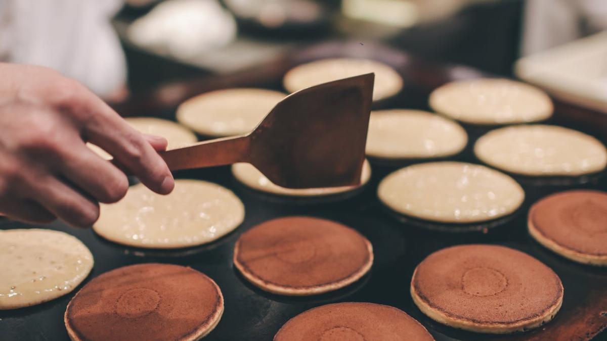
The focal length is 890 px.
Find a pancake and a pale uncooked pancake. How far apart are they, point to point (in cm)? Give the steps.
Pancake: at (352, 324), depth ≈ 53.1 cm
Pale uncooked pancake: at (172, 216), depth ≈ 66.1 cm
Offset in the image plane ≈ 14.0 cm
Depth offset = 66.1 - 53.1 = 13.0 cm
Total distance = sqrt(offset in the image plane^2 + depth offset^2) = sqrt(14.0^2 + 13.0^2) = 19.1 cm
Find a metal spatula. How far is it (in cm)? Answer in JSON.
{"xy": [298, 139], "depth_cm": 55.4}
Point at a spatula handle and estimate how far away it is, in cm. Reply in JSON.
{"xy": [204, 154], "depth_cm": 51.6}
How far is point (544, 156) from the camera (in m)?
0.740
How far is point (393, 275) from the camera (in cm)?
59.6
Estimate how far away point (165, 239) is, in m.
0.629
